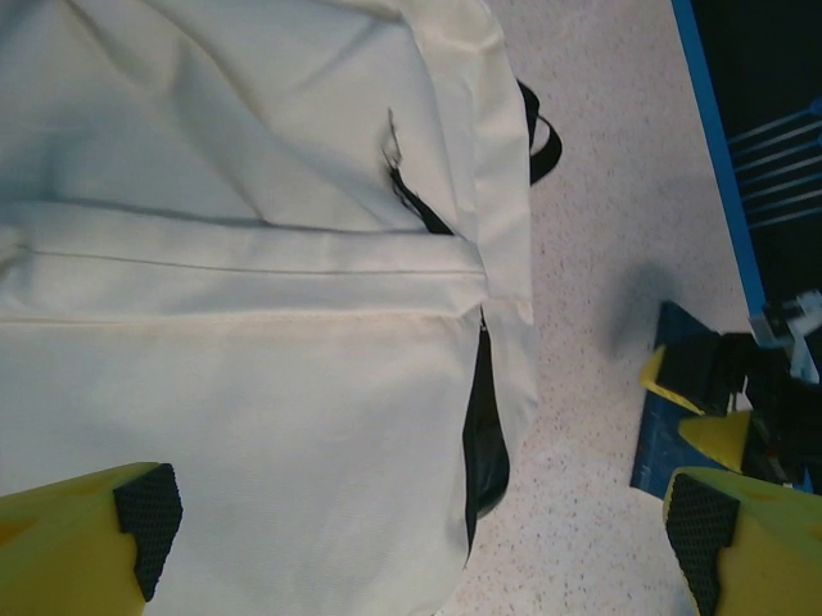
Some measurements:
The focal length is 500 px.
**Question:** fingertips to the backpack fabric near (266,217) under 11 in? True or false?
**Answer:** true

